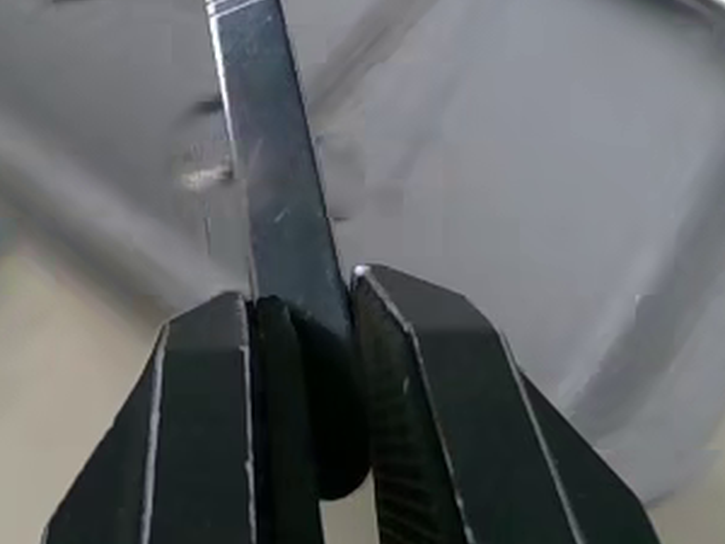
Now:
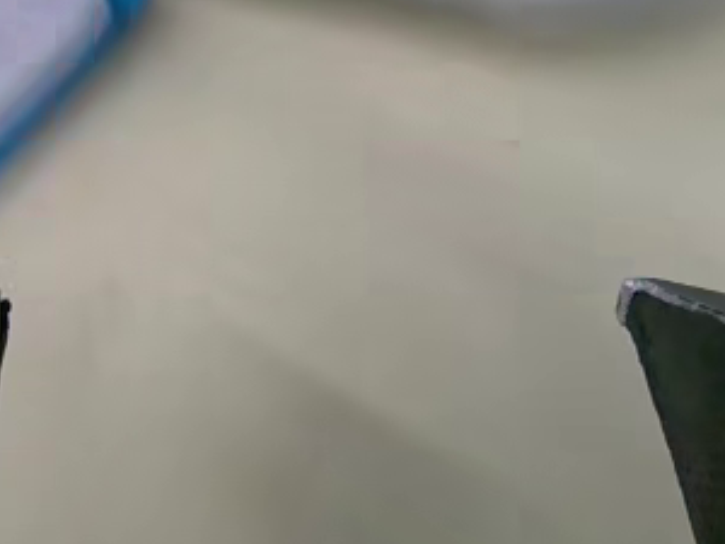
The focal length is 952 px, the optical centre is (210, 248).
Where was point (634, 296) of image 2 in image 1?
on the gripper
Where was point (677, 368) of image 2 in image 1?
on the gripper
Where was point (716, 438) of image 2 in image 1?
on the gripper
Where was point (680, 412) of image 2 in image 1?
on the gripper
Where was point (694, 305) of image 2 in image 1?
on the gripper
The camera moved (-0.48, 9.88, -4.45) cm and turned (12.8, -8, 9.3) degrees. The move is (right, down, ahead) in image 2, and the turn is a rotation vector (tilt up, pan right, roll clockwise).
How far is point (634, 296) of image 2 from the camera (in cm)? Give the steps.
Match in image 1: it moves with the camera, so can't triangulate
Depth by eye ≈ 10.1 cm
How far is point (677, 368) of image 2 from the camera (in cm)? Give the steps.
Match in image 1: it moves with the camera, so can't triangulate
Depth by eye ≈ 9.1 cm
